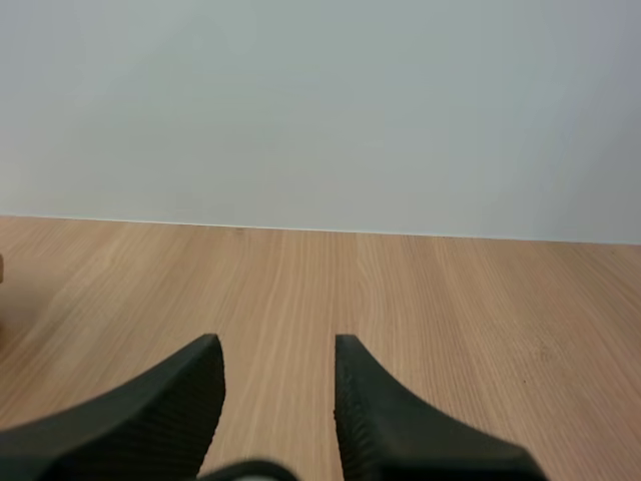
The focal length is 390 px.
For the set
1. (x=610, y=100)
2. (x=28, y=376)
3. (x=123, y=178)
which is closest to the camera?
(x=28, y=376)

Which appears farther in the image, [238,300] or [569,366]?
[238,300]

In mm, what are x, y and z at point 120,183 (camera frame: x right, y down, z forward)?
(-222, -67, 424)

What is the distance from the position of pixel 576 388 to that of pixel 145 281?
0.36 metres

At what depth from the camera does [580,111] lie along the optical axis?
35.5cm

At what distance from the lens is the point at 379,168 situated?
399mm

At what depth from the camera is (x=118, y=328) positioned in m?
0.31

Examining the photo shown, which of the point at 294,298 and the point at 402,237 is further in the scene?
the point at 402,237

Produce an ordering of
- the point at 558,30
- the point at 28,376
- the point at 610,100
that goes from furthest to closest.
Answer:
1. the point at 610,100
2. the point at 558,30
3. the point at 28,376

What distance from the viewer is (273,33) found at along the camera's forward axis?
0.33m

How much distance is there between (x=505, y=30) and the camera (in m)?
0.32

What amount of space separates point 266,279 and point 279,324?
62 millimetres

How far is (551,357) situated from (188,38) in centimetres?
39.8

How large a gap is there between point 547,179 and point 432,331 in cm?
21.2

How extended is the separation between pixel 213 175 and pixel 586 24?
1.189ft

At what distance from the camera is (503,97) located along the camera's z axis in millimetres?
351

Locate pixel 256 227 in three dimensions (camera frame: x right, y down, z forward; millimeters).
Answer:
(-76, -19, 446)

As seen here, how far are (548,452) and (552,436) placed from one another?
0.042ft

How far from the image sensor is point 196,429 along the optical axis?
3.74 inches

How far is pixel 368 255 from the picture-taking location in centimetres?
40.5

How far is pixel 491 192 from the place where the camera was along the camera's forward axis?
1.335ft

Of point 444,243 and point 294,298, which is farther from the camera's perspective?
point 444,243

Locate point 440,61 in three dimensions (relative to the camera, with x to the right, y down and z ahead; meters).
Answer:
(0.103, -0.160, 0.337)
